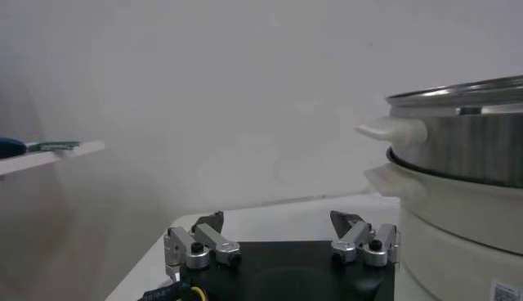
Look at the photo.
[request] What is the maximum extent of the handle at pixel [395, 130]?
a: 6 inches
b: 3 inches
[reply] b
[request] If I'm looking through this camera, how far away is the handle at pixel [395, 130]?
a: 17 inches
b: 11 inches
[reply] b
